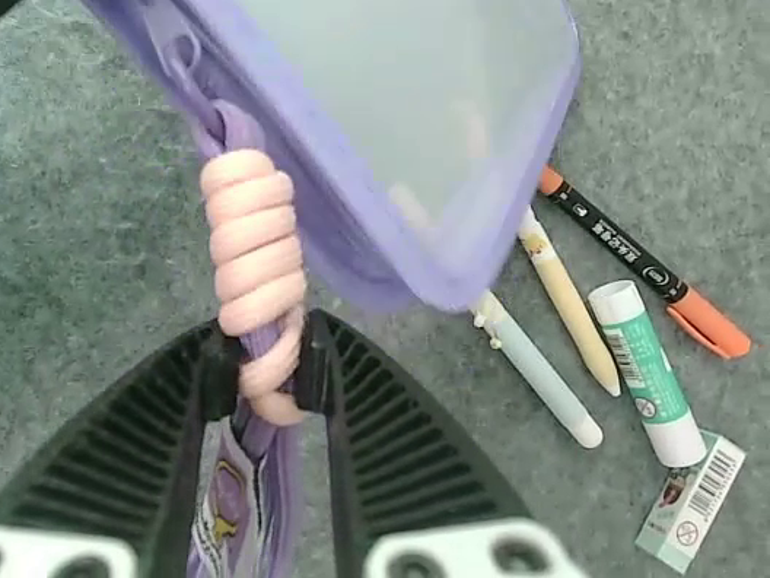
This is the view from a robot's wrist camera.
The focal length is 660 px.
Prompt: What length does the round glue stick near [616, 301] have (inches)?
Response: 3.2

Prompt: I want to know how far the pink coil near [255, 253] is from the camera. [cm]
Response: 12.1

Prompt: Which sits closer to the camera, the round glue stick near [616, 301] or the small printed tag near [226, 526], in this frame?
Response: small printed tag

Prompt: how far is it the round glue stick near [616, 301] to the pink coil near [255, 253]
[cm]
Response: 20.8

